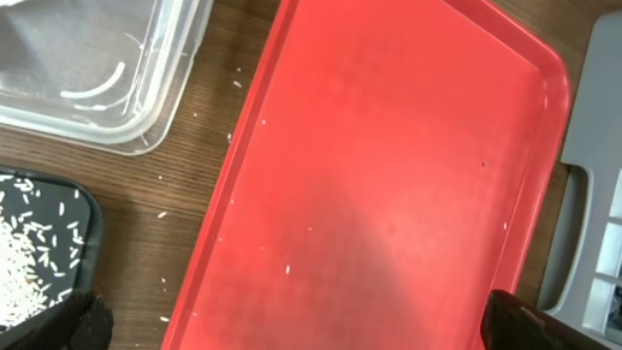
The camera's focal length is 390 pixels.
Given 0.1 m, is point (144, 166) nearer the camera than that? No.
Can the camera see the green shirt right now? No.
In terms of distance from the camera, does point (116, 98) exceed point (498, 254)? No.
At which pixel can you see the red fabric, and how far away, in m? No red fabric visible.
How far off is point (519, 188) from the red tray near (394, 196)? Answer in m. 0.15 m.
